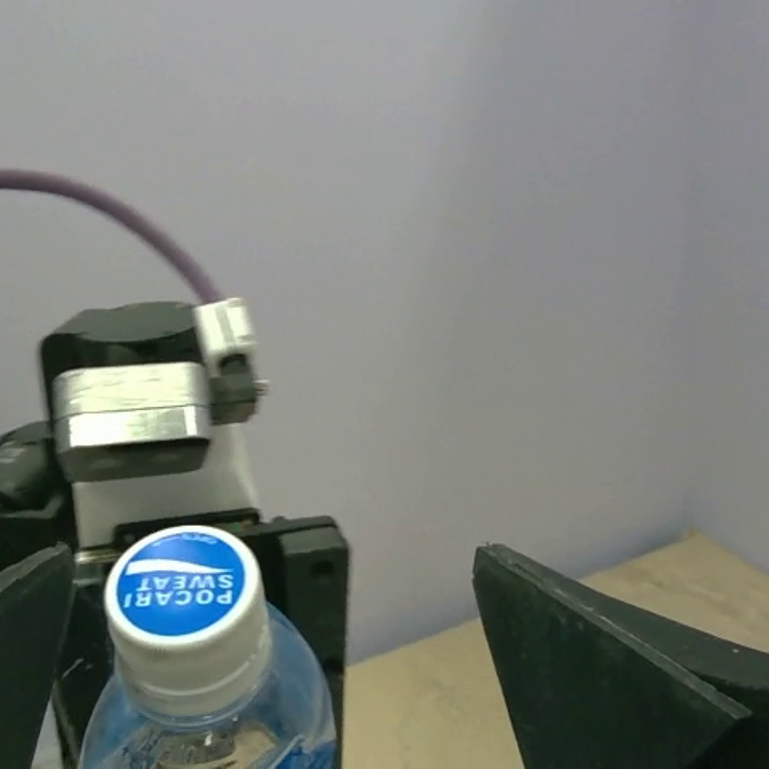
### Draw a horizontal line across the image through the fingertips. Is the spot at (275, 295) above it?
yep

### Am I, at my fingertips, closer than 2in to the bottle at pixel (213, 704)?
yep

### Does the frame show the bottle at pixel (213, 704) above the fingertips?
nope

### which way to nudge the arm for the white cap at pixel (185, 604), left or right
left

